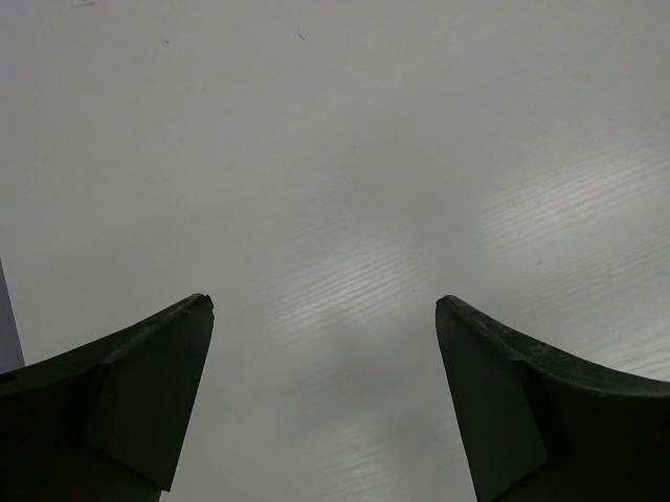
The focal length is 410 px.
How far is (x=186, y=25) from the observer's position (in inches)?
12.53

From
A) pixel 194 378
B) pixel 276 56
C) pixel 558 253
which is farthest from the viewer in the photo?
pixel 276 56

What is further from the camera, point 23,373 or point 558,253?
point 558,253

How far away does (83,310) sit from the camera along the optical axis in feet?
0.976

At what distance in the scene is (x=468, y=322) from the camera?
111 mm

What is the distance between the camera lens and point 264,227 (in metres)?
0.284

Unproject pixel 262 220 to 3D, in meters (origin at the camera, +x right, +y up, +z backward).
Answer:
(-0.053, 0.026, -0.285)

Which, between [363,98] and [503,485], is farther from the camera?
[363,98]

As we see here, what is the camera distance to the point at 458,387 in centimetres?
12.2

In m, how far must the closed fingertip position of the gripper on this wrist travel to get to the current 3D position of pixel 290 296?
0.127

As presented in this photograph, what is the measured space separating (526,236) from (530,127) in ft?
0.238

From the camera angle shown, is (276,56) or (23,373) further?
(276,56)

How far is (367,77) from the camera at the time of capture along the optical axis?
0.940 feet

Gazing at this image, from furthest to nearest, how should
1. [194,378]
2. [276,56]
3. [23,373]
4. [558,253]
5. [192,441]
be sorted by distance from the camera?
[276,56] > [192,441] > [558,253] > [194,378] > [23,373]

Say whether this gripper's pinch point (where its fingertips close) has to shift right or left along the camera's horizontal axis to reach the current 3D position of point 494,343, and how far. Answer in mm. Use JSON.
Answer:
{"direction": "right", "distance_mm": 42}

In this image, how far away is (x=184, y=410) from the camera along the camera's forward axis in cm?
12.4

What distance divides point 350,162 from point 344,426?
0.172 m

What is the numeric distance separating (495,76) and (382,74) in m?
0.076

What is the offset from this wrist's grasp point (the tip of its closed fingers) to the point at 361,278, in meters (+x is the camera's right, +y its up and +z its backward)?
(0.021, 0.002, -0.118)

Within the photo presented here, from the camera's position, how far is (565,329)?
0.796 feet

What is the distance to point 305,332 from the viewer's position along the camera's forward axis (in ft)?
0.881

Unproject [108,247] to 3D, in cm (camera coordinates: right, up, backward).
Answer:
(-17.0, 0.7, -30.1)

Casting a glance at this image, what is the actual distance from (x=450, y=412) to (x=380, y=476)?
0.058m

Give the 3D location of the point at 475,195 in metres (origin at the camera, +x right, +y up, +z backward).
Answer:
(0.089, 0.040, -0.263)

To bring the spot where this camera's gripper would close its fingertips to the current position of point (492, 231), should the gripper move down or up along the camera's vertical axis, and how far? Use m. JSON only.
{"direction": "up", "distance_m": 0.032}

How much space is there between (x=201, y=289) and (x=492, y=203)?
0.203 meters

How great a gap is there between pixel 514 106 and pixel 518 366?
0.771 ft
